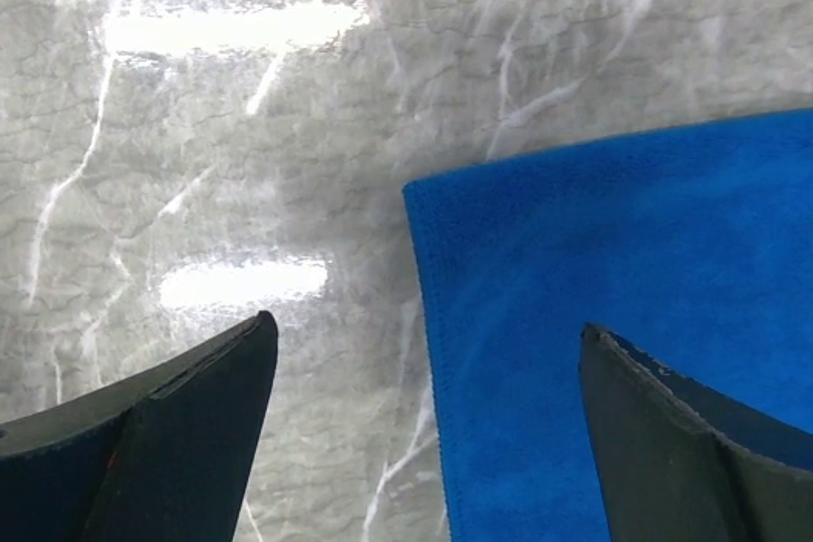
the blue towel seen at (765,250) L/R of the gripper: right
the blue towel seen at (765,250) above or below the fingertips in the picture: above
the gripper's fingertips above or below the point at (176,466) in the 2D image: above
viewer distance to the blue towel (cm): 22.4
